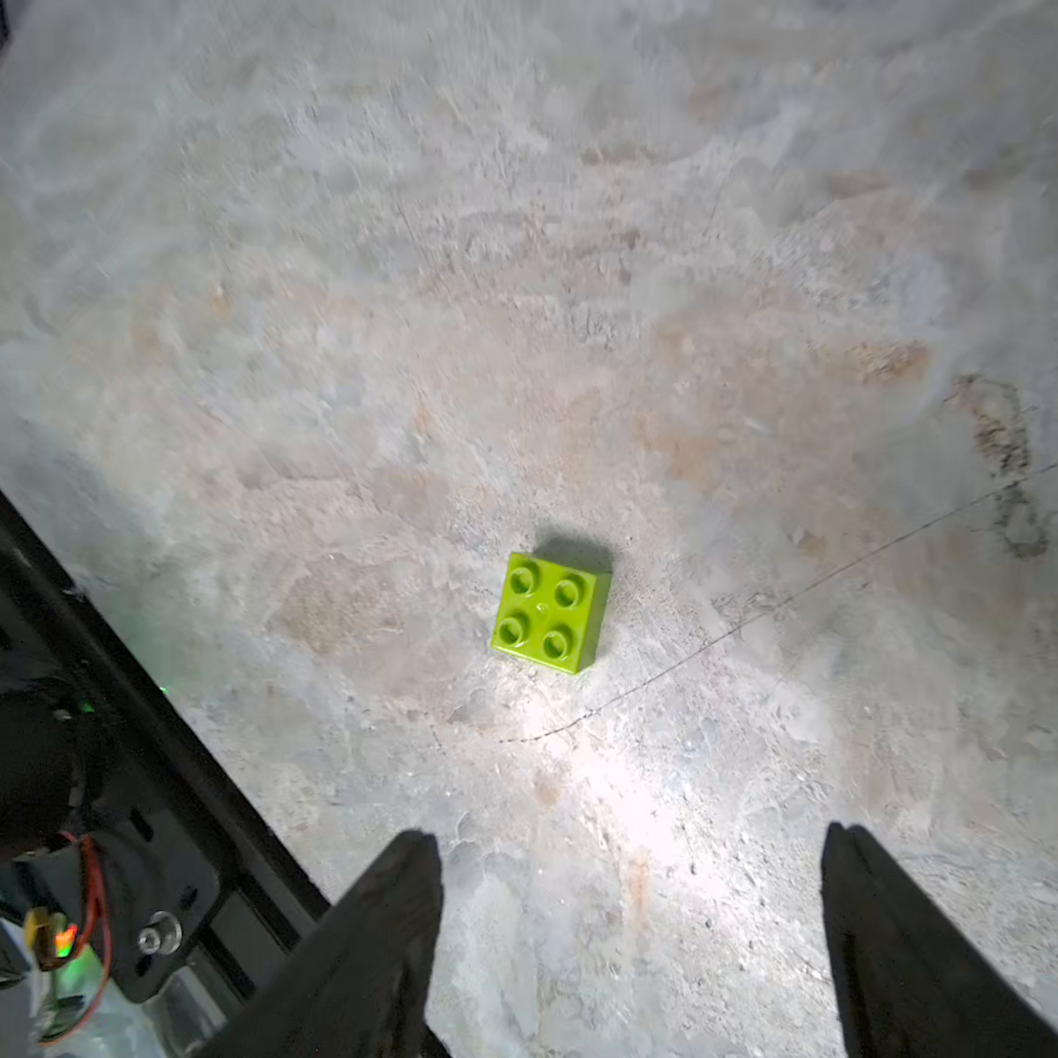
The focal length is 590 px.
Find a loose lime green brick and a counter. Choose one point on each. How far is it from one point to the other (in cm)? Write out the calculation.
Loose lime green brick: pixel (554, 610), depth ≈ 19.8 cm
Counter: pixel (670, 273), depth ≈ 21.1 cm
Offset in the image plane ≈ 11.7 cm
Depth offset = 21.1 − 19.8 = 1.3 cm
Straight-line distance = √(offset in the image plane² + depth offset²) = √(11.7² + 1.3²) = 11.8 cm
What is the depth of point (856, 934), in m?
0.086
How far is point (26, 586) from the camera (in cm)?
27.6
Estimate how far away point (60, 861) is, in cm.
24.8
